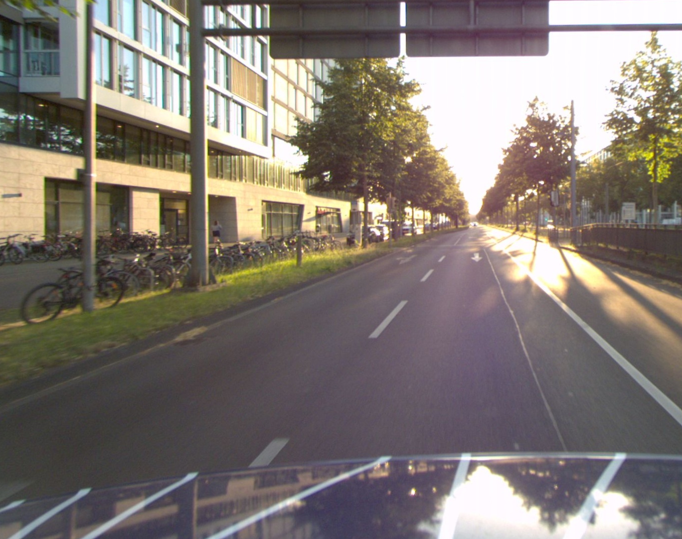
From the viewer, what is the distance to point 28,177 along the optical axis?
23.5 meters

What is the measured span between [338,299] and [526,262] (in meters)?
8.94

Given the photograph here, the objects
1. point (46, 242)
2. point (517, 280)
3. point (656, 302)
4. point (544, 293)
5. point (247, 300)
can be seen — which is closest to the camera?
point (656, 302)

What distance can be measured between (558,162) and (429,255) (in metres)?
13.4

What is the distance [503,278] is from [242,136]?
28.2m

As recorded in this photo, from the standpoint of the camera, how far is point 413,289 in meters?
11.5

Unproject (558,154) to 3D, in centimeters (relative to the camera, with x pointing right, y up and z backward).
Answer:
(1641, 858, -3106)

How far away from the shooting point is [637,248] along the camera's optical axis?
42.0 ft

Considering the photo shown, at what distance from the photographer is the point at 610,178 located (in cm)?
4675

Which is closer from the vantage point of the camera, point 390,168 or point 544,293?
point 544,293

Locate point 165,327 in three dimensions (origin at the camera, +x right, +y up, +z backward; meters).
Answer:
(-2.54, -0.86, -8.29)

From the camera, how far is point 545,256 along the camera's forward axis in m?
18.6

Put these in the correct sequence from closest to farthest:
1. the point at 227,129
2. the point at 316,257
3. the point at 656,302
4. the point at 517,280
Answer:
the point at 656,302, the point at 517,280, the point at 316,257, the point at 227,129

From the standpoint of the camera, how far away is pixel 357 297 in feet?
36.6

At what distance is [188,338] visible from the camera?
8.08 m

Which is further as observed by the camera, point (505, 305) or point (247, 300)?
point (247, 300)

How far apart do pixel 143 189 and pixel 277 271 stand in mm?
18291

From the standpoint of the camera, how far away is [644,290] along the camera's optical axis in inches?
359

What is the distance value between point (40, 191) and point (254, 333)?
19.7 meters

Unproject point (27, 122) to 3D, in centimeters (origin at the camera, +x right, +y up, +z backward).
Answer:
(-1274, 645, -2351)

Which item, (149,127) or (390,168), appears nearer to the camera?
(149,127)

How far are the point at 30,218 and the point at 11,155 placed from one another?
8.78 feet

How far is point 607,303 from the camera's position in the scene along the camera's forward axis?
8039mm
